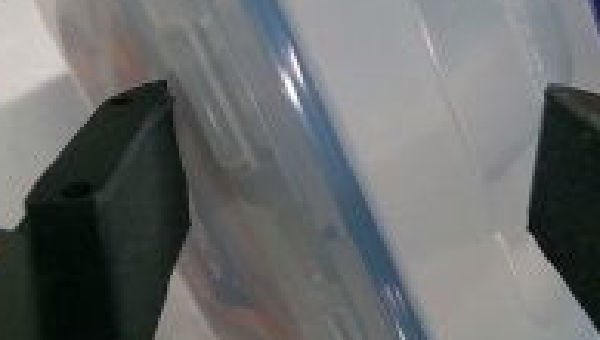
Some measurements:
### Could you estimate how far the container @ column 434, row 13 is from the camera?
A. 0.112 m B. 0.216 m
A

### Is the separation between point column 159, row 97 and the camera under 0.04 m?
A. Yes B. No
B

### What's the distance to point column 23, row 162 from the camera position?
A. 0.150 m B. 0.085 m C. 0.266 m
A

### What distance separates the container @ column 434, row 13 from point column 165, row 159?
A. 0.080 m B. 0.051 m
B

